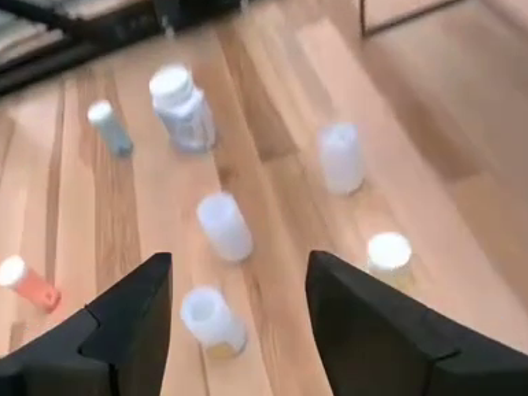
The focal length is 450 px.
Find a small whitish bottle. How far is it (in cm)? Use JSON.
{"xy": [183, 110], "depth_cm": 42.2}
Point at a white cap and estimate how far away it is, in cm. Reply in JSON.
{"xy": [11, 269], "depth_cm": 37.0}
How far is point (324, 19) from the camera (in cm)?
53.4
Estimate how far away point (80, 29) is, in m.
0.618
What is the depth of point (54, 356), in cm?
5.9
